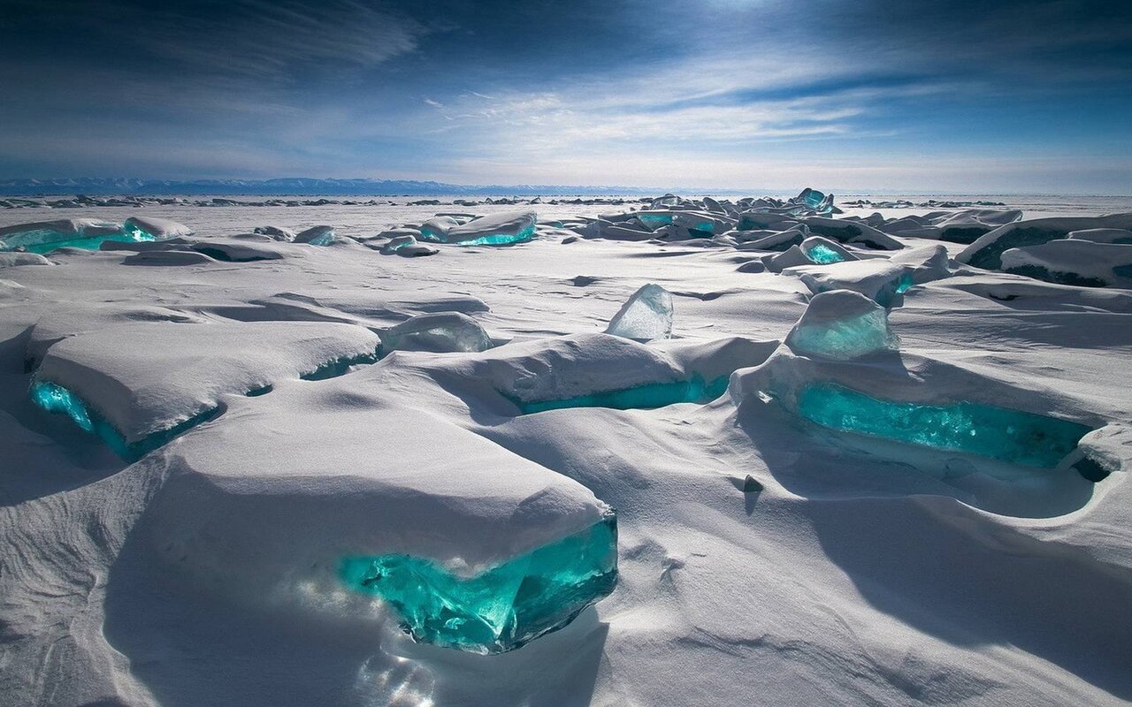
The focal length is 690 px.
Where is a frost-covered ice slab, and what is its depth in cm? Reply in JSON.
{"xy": [380, 518], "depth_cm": 162.7}
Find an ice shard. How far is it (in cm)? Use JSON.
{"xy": [945, 424], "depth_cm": 243.8}
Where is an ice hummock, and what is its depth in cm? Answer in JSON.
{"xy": [185, 368], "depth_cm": 236.7}
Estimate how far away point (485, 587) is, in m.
1.583
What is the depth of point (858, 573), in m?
1.821
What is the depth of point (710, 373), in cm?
302.2
